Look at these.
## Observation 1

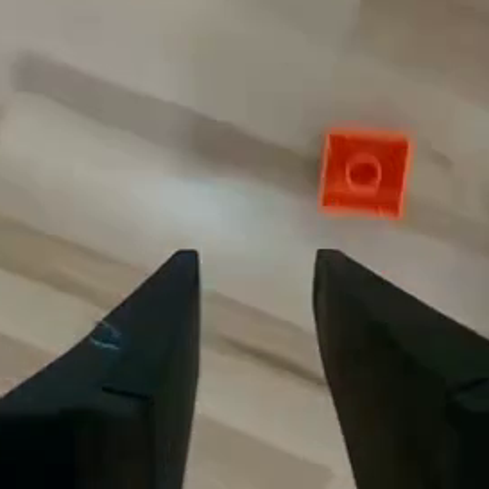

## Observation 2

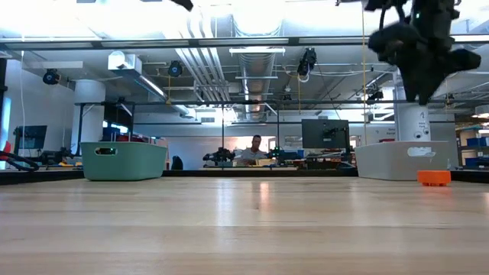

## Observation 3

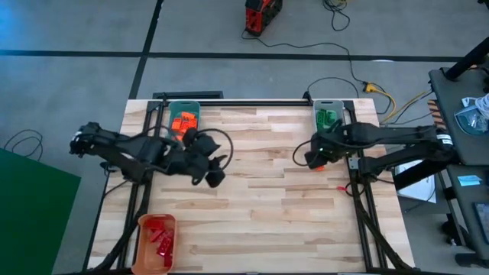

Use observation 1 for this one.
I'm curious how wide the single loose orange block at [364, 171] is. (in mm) roughly 33 millimetres
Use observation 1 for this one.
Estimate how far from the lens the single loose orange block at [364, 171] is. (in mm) roughly 220 millimetres
